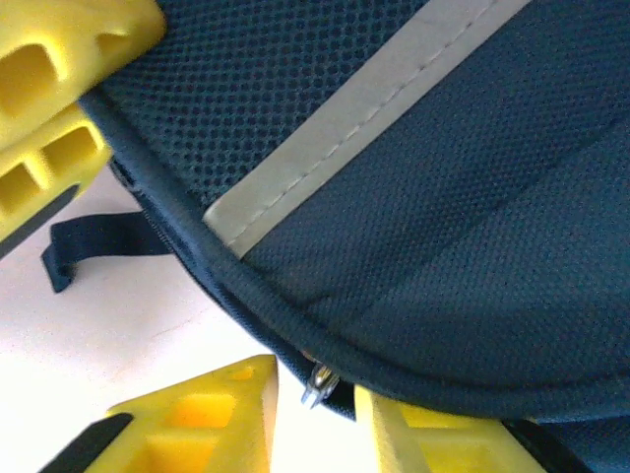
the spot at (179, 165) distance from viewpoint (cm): 6.6
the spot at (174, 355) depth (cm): 20.4
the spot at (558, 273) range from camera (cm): 7.3
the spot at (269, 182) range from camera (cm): 6.6
